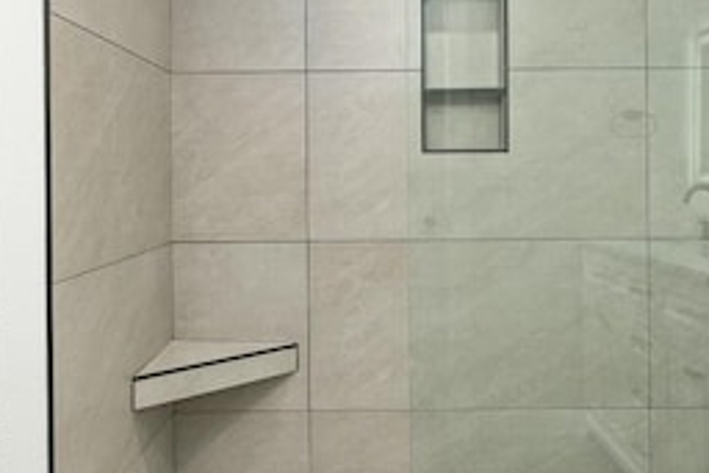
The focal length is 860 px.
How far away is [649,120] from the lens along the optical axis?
78.2 inches

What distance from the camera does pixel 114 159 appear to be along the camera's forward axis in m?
2.35

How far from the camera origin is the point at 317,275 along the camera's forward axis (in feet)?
10.1

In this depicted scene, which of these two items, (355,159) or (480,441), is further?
(355,159)

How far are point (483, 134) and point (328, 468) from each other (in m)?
1.56

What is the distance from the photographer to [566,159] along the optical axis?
2.01 meters

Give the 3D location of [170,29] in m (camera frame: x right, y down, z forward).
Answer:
(-0.65, -0.74, 3.02)

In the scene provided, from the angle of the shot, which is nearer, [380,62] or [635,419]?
[635,419]

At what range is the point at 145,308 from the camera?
2683 mm

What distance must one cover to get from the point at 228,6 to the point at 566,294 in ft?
5.42

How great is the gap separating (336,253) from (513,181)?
1.16 m

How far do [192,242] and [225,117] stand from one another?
1.50ft

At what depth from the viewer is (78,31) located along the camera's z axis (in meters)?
2.05

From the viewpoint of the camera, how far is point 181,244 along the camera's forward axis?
308 cm

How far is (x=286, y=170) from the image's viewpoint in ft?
10.0

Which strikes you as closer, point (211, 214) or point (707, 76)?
point (707, 76)

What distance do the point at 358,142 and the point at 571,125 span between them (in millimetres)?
1155

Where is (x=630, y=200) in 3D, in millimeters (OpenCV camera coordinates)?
(657, -89, 2020)

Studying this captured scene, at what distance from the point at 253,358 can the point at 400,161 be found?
846 mm

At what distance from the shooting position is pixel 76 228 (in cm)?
207

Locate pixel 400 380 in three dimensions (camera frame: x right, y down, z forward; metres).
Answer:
(0.17, 0.51, 3.11)
